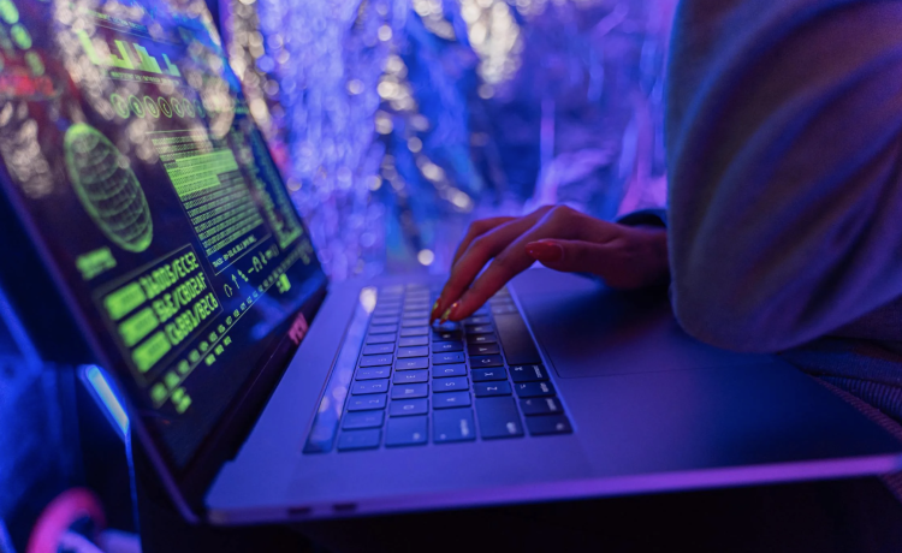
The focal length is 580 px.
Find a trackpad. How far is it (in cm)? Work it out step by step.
Position in the image: (615, 333)
Endpoints: (526, 311), (766, 360)
Size in the image = sqrt((766 - 526)^2 + (360 - 311)^2) = 245 px
Real size ≈ 13.1 cm
Depth = focal length * real size / size in the image = 580 * 13.1 / 245 = 31.0 cm
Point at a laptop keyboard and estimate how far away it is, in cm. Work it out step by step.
Position in the image: (446, 376)
Endpoints: (355, 376), (550, 379)
Size in the image = sqrt((550 - 355)^2 + (379 - 376)^2) = 195 px
Real size ≈ 9.2 cm
Depth = focal length * real size / size in the image = 580 * 9.2 / 195 = 27.4 cm
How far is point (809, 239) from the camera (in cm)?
20.3
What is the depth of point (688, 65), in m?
0.23
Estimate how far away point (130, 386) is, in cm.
19.5
